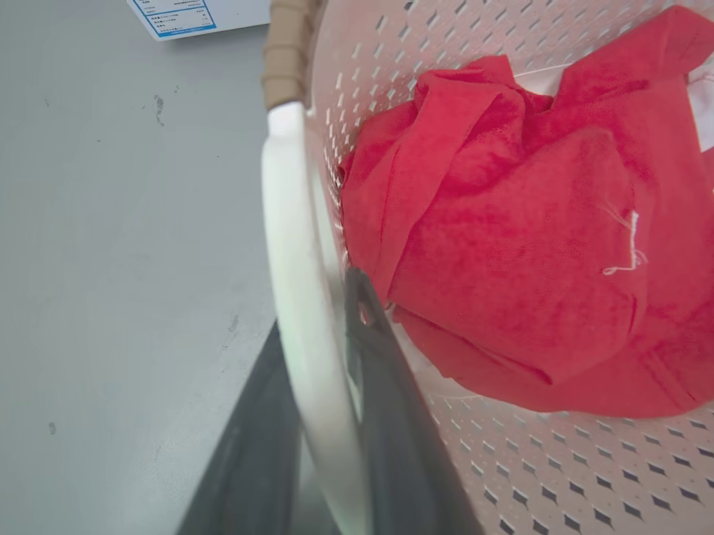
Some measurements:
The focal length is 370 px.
- Compute the depth of pixel x=464, y=264 in camera coordinates. (Unit: cm) Number only.
= 18.9
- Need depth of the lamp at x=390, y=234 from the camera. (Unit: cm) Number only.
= no lamp in this image
- How far away does the crumpled red garment at x=536, y=259 sit from the point where this was shot (cm)? Number only.
= 18.6
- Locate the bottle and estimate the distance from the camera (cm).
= no bottle in view
